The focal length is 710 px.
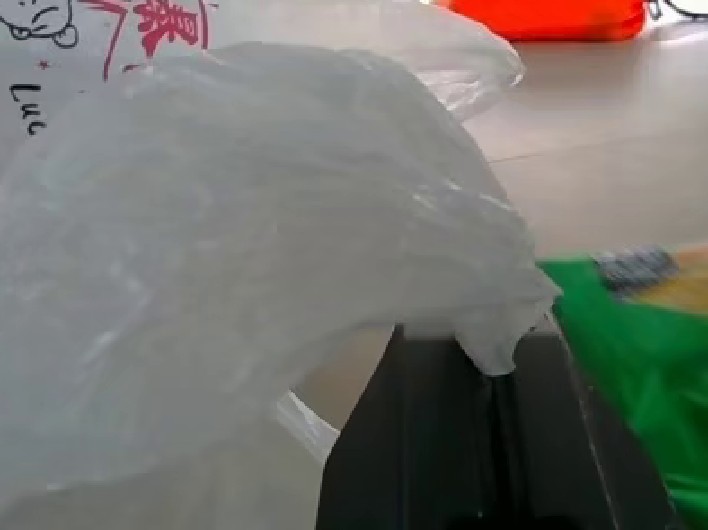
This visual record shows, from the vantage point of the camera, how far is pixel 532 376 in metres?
0.072

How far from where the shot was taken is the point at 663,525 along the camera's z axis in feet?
0.205

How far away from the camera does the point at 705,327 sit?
0.560 feet

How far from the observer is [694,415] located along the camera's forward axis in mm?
155

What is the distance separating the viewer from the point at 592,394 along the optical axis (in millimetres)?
73

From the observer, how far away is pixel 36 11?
175mm

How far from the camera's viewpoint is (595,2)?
58.2 cm

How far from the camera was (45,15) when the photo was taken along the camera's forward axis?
0.175 m
